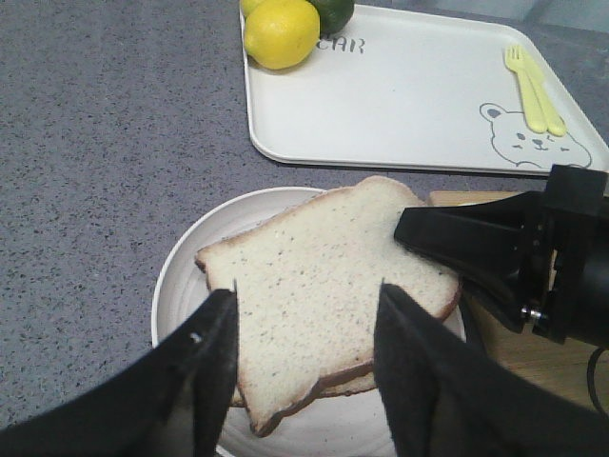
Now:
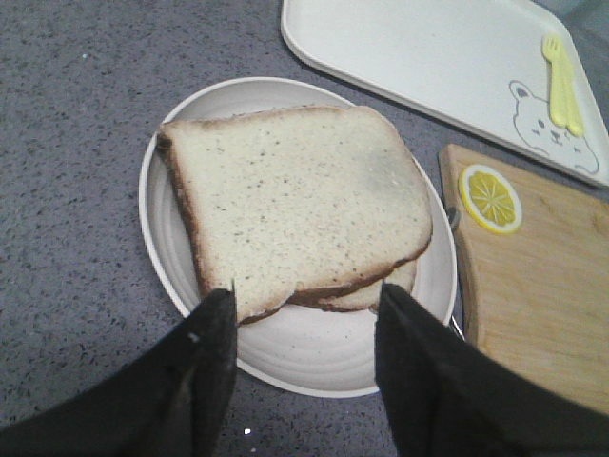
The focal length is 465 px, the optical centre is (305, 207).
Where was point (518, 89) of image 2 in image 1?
[489, 110]
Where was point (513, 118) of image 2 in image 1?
[491, 141]
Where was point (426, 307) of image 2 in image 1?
hidden
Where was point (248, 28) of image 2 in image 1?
[222, 147]
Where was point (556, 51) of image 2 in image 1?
[519, 60]
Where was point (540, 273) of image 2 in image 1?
hidden
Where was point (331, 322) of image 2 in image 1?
[358, 404]
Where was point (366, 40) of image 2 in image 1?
[331, 118]
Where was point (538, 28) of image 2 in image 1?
[495, 42]
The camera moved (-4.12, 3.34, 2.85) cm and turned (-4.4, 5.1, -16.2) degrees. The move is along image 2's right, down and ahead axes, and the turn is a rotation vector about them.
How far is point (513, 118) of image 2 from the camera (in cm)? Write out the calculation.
In image 1: (491, 141)
Lens distortion: small
Without the rotation = (491, 141) rotated by (4.4, -5.1, 16.2) degrees = (462, 155)
Parallax in x = 462 - 513 = -51 px
Pixels from centre = 462 - 305 = 157 px
Depth = (focal length * move right - pixels from centre * move ahead) / parallax = (465 * (-4.12) - 157 * 2.85) / (-51) = (-1915.8 - 447.45) / (-51) = -2363.25 / (-51) = 46.3 cm
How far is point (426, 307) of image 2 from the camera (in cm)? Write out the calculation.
In image 1: hidden, so can't triangulate
Depth by eye ≈ 29.7 cm
